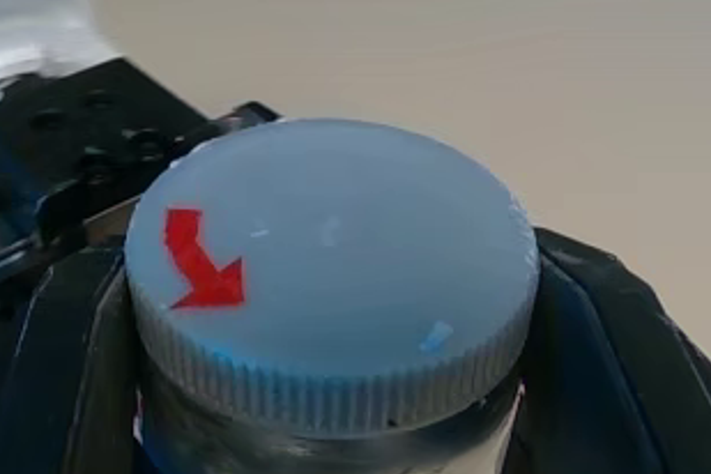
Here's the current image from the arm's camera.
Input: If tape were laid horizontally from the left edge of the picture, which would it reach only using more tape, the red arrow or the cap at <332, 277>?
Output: the cap
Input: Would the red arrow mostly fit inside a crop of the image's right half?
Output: no
